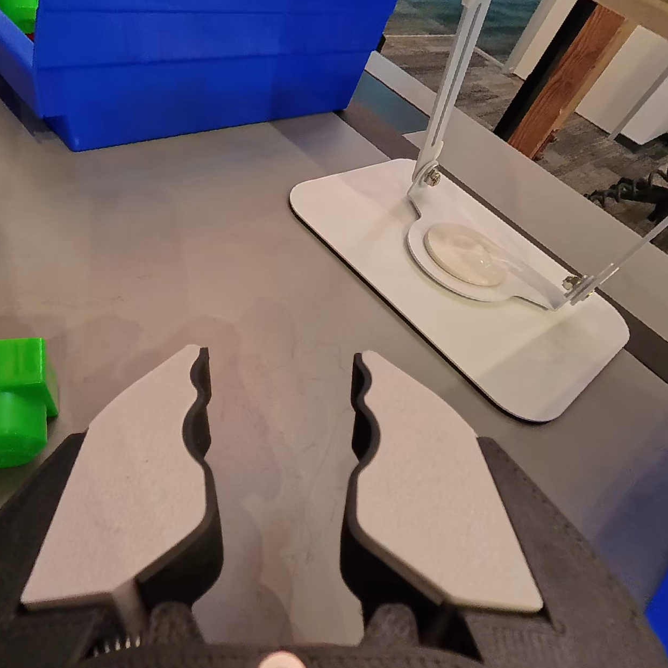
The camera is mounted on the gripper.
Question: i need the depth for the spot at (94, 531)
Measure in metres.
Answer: Somewhere near 0.064 metres.

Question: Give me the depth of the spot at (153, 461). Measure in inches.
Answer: The camera is 3.1 inches from the spot at (153, 461).

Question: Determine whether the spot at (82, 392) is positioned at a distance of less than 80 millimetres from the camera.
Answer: no

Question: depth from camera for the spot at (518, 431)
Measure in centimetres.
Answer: Maybe 24.3 centimetres.

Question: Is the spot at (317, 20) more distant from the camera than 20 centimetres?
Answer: yes

